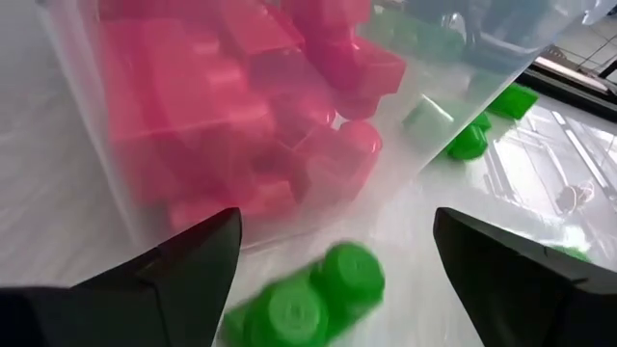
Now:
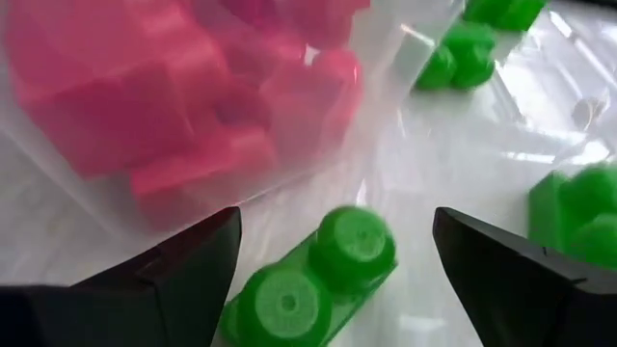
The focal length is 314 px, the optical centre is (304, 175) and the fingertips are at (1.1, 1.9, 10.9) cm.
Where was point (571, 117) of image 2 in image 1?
[556, 201]
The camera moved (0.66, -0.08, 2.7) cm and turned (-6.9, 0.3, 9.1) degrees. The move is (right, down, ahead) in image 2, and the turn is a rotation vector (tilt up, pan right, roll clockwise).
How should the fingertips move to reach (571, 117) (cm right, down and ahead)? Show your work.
Same point in image 1: (556, 201)
Lens distortion: small
With the camera's turn undone = (556, 201) rotated by (6.9, -0.3, -9.1) degrees = (552, 123)
Disparity in x = 552 - 571 = -19 px
Pixels from centre = 552 - 304 = 248 px
Depth = (focal length × move right - pixels from centre × move ahead) / disparity = (314 × 0.66 - 248 × 2.7) / (-19) = (207.24 - 669.6) / (-19) = -462.36 / (-19) = 24.3 cm
Right of the camera ≈ 20.9 cm
Down from the camera ≈ -4.6 cm
Offset = (right, down, depth) - fingertips = (20.9, -4.6, 24.3) - (1.1, 1.9, 10.9) = (19.8, -6.5, 13.4) cm
Between the fingers? no
